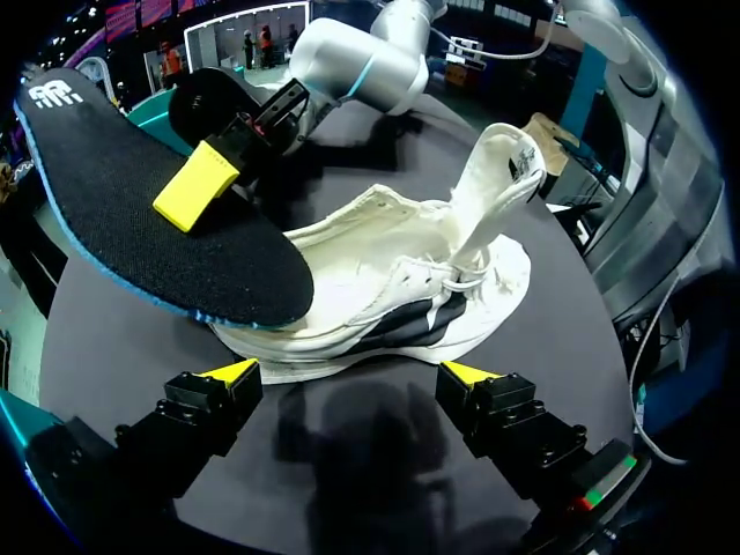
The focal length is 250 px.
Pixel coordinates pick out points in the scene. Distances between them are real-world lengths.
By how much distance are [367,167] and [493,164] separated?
25.8 cm

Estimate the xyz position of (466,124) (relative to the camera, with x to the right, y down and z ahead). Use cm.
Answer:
(29.4, -42.8, 54.2)

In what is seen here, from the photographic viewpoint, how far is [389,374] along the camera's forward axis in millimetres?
191

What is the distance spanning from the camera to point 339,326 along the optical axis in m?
0.130

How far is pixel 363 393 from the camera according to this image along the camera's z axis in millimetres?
180

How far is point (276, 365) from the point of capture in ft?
0.547

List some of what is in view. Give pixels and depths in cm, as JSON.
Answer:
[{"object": "shoe", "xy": [393, 301], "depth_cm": 12.6}]

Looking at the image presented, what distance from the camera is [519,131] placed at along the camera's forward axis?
0.097m

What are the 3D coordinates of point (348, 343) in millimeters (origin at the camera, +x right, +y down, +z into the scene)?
(-8, 40, 142)

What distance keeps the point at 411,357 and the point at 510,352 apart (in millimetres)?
107

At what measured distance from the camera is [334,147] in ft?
1.257

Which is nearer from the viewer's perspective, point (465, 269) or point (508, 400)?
point (508, 400)

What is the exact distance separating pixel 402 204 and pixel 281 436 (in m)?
0.192

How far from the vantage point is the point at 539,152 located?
8.6 centimetres

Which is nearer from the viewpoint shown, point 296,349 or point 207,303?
point 207,303

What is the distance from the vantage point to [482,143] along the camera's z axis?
0.415 ft

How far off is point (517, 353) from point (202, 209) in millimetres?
277
